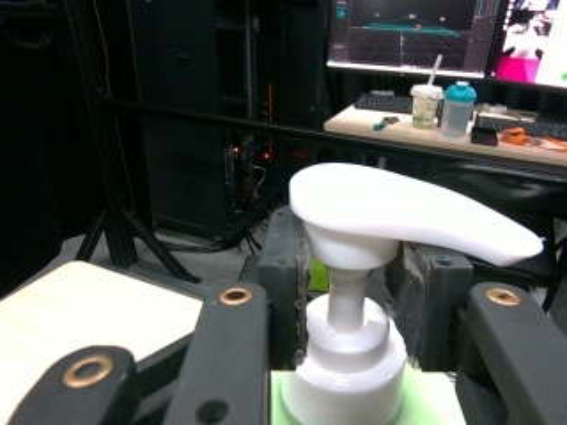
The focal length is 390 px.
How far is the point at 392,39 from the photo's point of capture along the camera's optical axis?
143.5cm

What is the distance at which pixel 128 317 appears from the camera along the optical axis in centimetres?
62.6

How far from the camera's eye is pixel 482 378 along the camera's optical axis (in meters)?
0.07

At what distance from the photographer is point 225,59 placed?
6.679 ft

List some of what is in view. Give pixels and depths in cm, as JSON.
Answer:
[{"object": "white collar", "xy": [344, 355], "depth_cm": 11.0}]

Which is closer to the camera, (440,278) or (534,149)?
(440,278)

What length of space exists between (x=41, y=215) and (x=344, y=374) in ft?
5.73

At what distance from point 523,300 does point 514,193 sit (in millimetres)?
1170

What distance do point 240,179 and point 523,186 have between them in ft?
4.48

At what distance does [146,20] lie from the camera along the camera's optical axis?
4.682ft

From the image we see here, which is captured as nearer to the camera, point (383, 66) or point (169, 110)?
point (169, 110)

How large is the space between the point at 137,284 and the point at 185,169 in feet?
3.66

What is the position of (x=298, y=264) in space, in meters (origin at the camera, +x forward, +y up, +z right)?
(0.078, -0.011, 0.003)

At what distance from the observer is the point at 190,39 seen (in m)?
1.50

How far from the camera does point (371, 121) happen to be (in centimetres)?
129.2

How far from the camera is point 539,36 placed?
1.21m

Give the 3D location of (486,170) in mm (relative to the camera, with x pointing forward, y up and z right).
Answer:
(904, 102, 498)

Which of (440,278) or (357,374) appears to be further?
(357,374)
